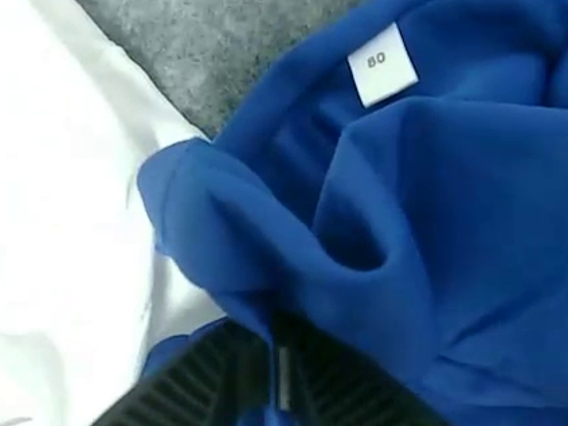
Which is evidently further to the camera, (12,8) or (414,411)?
(12,8)

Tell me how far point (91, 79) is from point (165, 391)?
0.277 feet

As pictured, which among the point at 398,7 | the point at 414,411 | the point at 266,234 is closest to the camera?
the point at 414,411

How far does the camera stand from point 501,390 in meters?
0.147

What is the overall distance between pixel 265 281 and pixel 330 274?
0.051 feet

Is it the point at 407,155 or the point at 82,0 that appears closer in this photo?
the point at 407,155

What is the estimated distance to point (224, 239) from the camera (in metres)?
0.129

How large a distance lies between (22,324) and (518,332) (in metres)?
0.124

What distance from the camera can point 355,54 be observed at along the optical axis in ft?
0.508

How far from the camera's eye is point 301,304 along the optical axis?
0.133m

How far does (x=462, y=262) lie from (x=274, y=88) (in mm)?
63

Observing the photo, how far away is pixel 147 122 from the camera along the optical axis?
0.159 m

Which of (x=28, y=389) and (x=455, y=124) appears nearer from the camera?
(x=455, y=124)

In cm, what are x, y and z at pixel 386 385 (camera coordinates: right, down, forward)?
(1.8, 3.0, 10.4)

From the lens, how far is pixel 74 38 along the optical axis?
154mm

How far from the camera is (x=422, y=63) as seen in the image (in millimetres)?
154

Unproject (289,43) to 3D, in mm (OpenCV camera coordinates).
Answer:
(1, -44, 159)

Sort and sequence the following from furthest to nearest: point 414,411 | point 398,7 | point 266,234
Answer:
point 398,7 → point 266,234 → point 414,411

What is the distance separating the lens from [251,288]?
13.4cm

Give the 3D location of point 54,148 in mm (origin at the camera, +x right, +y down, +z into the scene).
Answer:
(-56, -16, 152)

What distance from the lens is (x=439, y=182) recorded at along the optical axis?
14.0 cm

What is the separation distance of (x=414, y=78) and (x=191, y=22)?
0.059 m

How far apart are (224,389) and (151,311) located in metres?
0.063
